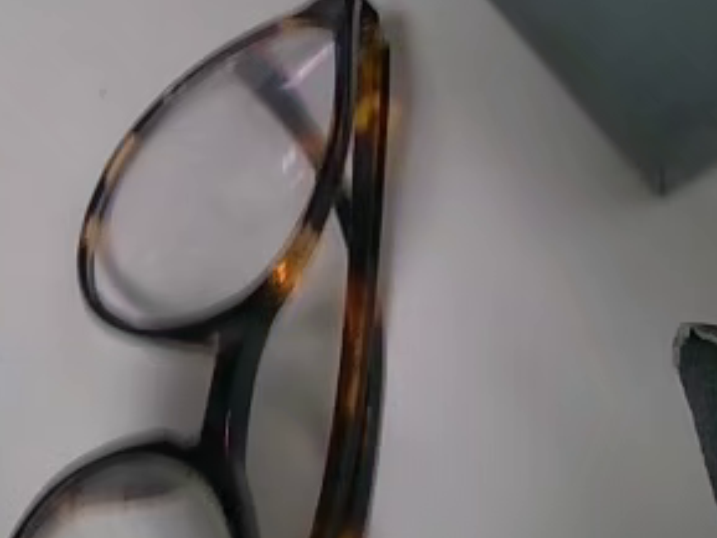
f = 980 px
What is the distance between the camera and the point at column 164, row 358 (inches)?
6

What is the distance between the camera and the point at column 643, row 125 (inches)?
6

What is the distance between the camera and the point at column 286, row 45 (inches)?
6

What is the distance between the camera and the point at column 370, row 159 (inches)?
6

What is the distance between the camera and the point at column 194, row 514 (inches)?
5

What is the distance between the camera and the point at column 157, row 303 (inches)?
6

